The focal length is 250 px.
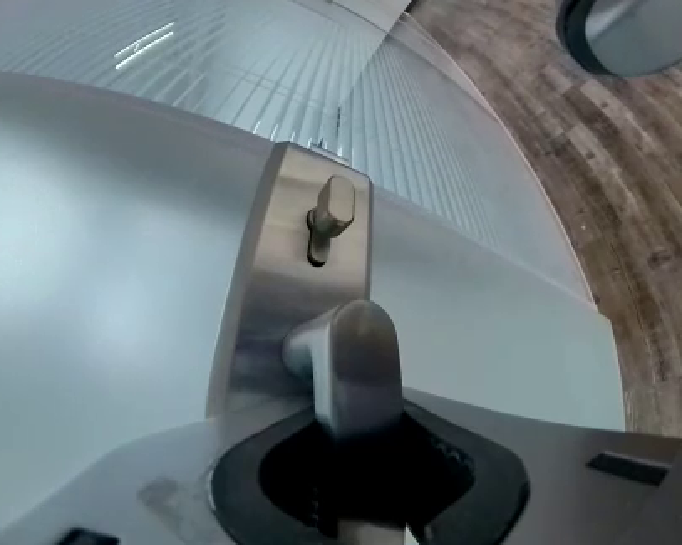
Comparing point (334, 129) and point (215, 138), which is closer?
point (215, 138)

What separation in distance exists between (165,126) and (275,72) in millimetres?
217

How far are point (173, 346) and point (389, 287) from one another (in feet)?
0.63

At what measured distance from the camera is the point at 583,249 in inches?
27.09

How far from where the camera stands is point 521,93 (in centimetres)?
100.8

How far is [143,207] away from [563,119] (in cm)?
146.6

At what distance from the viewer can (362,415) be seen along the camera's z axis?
0.254ft

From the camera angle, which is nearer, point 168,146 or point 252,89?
point 168,146

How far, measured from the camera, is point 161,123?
0.16 metres

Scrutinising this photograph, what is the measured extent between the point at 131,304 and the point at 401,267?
9.38 inches

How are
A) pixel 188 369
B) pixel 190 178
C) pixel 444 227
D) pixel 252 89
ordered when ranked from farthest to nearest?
pixel 444 227
pixel 252 89
pixel 190 178
pixel 188 369

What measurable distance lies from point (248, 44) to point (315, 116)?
0.19 m

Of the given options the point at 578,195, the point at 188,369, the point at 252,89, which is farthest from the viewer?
the point at 578,195

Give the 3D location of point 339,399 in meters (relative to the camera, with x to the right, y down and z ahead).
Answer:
(-0.001, 0.040, 0.076)

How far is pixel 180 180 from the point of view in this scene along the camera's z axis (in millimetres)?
179

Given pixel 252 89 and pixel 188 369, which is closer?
pixel 188 369

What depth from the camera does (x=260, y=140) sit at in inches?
8.11

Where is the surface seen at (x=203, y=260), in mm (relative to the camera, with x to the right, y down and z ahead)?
(-101, -8, 175)

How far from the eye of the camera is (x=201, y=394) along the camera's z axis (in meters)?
0.14

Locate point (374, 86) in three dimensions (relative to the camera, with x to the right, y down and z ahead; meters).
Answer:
(0.067, -0.388, 0.450)

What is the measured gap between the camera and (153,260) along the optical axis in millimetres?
155

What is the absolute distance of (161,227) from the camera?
16.6cm

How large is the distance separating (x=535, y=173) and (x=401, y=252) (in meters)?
1.12
